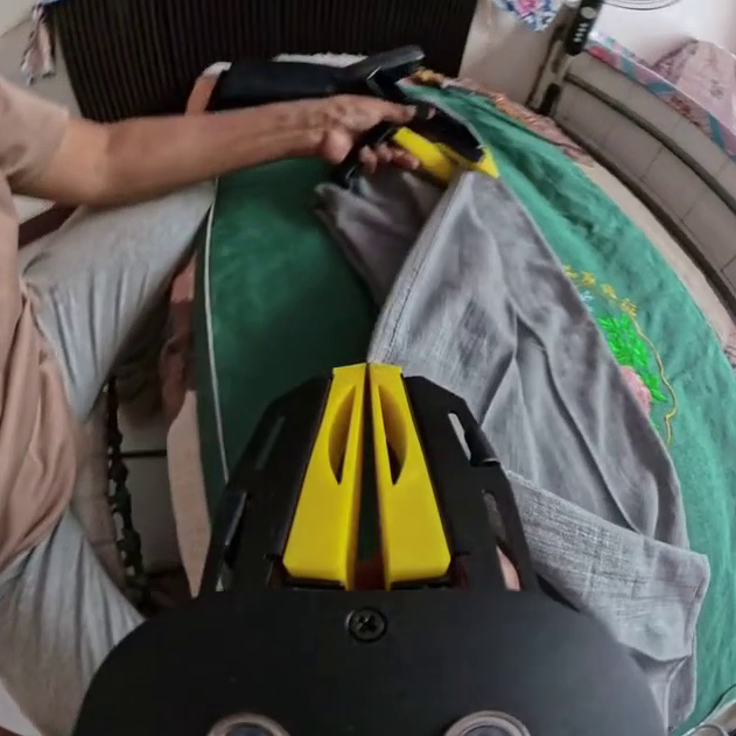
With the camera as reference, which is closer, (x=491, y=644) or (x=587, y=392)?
(x=491, y=644)

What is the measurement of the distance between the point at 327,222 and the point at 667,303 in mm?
701

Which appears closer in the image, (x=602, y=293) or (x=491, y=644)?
(x=491, y=644)

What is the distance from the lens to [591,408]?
1.215ft

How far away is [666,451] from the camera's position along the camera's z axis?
13.26 inches

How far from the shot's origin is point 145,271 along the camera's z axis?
1.352ft

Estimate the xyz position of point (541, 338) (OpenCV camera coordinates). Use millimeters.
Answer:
(227, -39, 397)

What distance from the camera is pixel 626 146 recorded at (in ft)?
3.496

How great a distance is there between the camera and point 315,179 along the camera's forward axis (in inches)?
21.49

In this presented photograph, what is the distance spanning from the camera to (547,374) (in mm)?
379

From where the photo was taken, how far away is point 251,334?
38.8cm

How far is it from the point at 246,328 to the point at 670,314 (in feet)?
2.570

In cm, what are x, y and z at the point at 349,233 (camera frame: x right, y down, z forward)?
(-2.7, -19.1, 45.1)

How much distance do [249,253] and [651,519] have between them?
654mm

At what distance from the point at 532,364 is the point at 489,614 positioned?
38.3cm

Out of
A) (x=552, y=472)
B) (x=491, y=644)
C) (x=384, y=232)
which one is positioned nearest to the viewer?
(x=491, y=644)

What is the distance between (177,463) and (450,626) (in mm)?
376

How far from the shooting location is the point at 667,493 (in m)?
0.313

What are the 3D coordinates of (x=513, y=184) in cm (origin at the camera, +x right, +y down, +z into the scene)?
(33.8, -43.2, 66.5)

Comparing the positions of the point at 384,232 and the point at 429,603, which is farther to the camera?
the point at 384,232

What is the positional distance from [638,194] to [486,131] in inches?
37.30

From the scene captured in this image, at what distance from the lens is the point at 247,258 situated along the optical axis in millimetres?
442

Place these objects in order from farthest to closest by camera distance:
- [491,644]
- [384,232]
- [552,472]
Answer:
1. [384,232]
2. [552,472]
3. [491,644]
